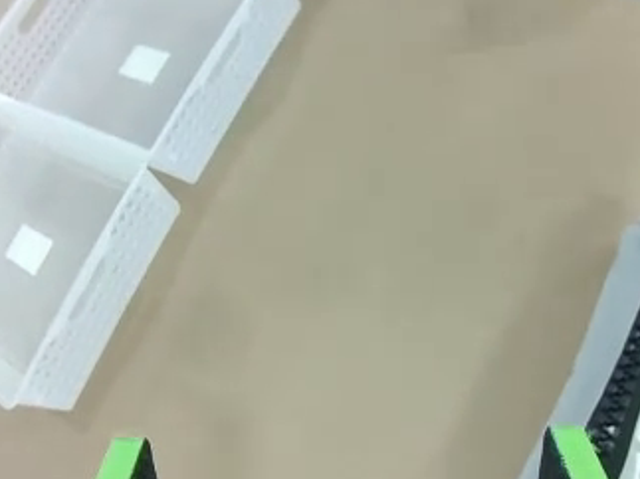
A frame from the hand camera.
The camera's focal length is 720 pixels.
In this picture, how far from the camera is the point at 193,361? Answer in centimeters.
53.0 centimeters
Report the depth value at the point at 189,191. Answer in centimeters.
59.3 centimeters
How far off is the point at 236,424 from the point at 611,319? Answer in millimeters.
265 millimeters
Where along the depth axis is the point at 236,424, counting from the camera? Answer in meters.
0.498 meters
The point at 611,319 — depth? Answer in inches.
16.7 inches
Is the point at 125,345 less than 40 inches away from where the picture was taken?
yes
